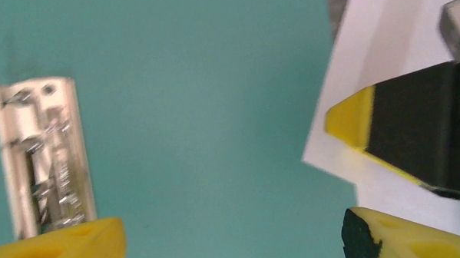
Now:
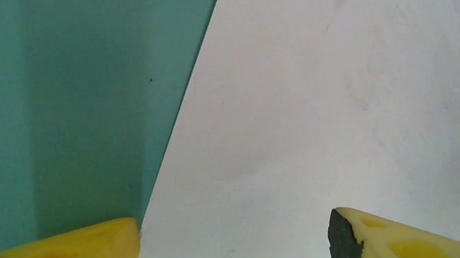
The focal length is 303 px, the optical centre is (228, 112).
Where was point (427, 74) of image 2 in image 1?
[367, 67]
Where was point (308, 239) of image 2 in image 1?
[311, 145]
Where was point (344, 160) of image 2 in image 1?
[327, 105]
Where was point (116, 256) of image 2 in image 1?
on the gripper
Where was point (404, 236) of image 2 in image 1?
on the gripper
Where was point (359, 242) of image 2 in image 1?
on the gripper
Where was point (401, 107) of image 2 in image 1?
[354, 82]
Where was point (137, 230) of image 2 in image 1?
moved
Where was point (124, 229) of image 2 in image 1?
on the gripper
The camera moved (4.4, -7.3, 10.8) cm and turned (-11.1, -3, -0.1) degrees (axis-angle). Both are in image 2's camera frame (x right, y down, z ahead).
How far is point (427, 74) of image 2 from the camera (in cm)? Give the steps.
Same point in image 1: (367, 67)
Lens distortion: small
Without the rotation = (367, 67) rotated by (11.1, 3, 0.1) degrees = (395, 3)
Parallax in y = 3 - 74 = -71 px
Pixels from centre = 3 - 112 = -109 px
Depth = (focal length · move down - pixels from centre · move ahead) / parallax = (303 · (-7.3) - (-109) · 10.8) / (-71) = (-2211.9 - (-1177.2)) / (-71) = -1034.7 / (-71) = 14.6 cm
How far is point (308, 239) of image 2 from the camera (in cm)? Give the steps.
Same point in image 1: (311, 145)
Lens distortion: small
Without the rotation = (311, 145) rotated by (11.1, 3, 0.1) degrees = (328, 86)
Parallax in y = 86 - 239 = -153 px
Pixels from centre = 86 - 112 = -26 px
Depth = (focal length · move down - pixels from centre · move ahead) / parallax = (303 · (-7.3) - (-26) · 10.8) / (-153) = (-2211.9 - (-280.8)) / (-153) = -1931.1 / (-153) = 12.6 cm
